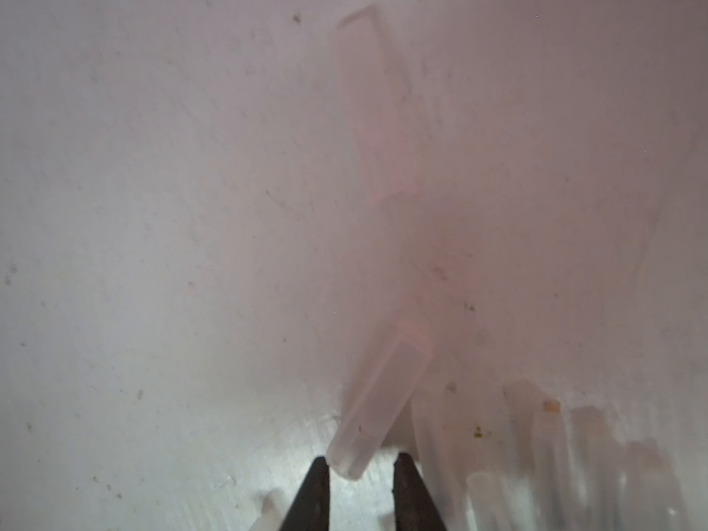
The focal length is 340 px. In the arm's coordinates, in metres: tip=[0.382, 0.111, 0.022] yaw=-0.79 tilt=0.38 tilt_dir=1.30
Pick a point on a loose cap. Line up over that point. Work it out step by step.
Loose cap: pixel (375, 398)
Where the gripper would land: (374, 447)
Error right in the image ≈ 0.001 m
Error up in the image ≈ 0.016 m
Image right, in the arm's axes = (cos(yaw), sin(yaw)) = (cos(-0.79), sin(-0.79)) = (0.704, -0.710)
Image up, in the arm's axes = (-sin(yaw), cos(yaw)) = (0.710, 0.704)
Move = error right * image right + error up * image up = 0.001 * (0.704, -0.710) + 0.016 * (0.710, 0.704) = (0.012, 0.011) m
Target = tip + move = (0.382, 0.111) + (0.012, 0.011) = (0.394, 0.122) m
Distance to move = sqrt(0.012^2 + 0.011^2) = 0.016 m
Lined up to begin with (within 0.02 m)? 0.016 < 0.02, so yes
